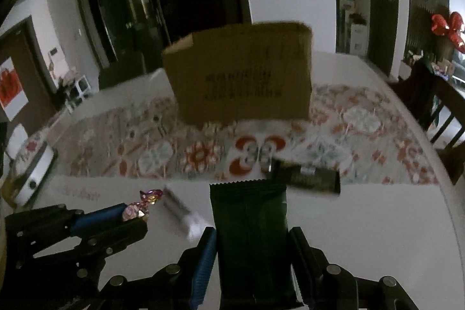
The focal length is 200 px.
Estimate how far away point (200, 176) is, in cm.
26.7
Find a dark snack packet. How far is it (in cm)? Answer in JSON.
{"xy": [314, 178], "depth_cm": 22.9}
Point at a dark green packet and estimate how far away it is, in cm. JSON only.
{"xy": [249, 211], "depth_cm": 11.8}
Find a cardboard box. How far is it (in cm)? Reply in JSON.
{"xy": [227, 74], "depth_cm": 26.2}
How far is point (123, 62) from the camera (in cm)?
68.1
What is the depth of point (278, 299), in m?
0.098
